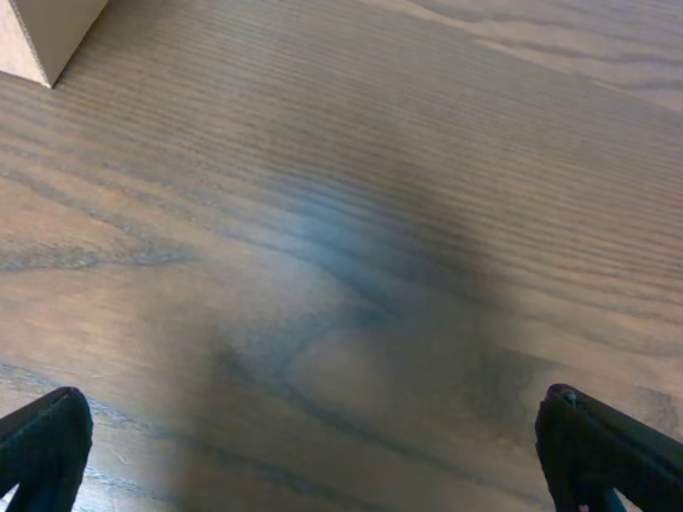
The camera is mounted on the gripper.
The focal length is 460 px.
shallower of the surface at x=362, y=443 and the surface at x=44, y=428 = the surface at x=44, y=428
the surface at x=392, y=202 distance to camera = 21 cm
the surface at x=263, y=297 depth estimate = 18 cm
